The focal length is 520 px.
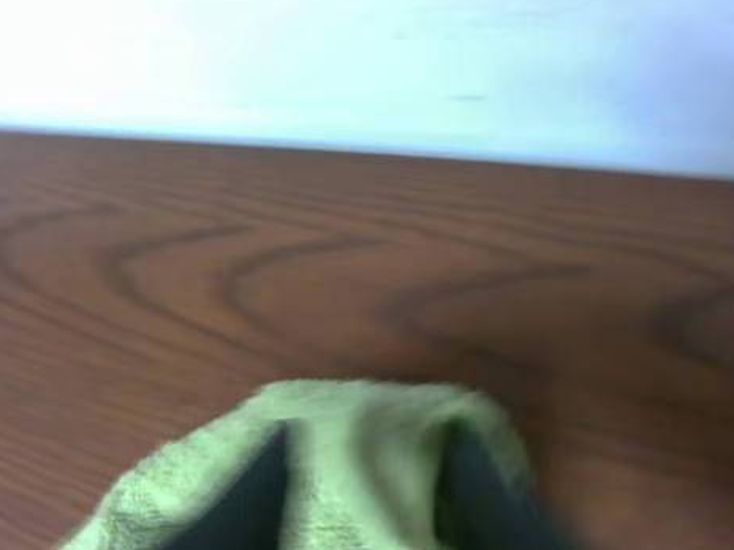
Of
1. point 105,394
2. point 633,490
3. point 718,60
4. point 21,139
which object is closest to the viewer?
point 633,490

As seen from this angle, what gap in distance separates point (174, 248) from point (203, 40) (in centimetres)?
13.3

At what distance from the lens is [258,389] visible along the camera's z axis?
0.277 meters

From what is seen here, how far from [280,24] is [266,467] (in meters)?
0.280

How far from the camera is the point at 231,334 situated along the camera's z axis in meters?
0.297

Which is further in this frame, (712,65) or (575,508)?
(712,65)

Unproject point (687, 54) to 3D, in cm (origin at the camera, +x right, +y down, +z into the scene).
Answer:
(15.6, -10.8, 24.6)

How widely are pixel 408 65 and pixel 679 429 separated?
23.0 cm

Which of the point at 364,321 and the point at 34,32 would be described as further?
the point at 34,32

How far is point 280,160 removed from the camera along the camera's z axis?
0.353 m

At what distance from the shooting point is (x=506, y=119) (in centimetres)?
30.3

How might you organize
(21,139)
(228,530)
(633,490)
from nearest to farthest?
1. (228,530)
2. (633,490)
3. (21,139)

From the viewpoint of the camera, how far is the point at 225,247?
1.075ft

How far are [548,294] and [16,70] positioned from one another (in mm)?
418

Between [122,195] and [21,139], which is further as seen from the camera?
[21,139]

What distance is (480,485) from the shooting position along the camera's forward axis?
68mm

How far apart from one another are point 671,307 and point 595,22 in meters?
0.143

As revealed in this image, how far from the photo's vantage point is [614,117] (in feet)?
0.928

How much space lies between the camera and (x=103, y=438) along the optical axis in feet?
0.938

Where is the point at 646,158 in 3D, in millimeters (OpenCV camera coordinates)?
(159, -66, 290)

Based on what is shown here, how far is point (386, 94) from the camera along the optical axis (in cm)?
31.2

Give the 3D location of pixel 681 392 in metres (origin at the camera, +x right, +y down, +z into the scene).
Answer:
(0.142, 0.053, 0.230)

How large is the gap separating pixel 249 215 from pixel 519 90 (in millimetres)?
182
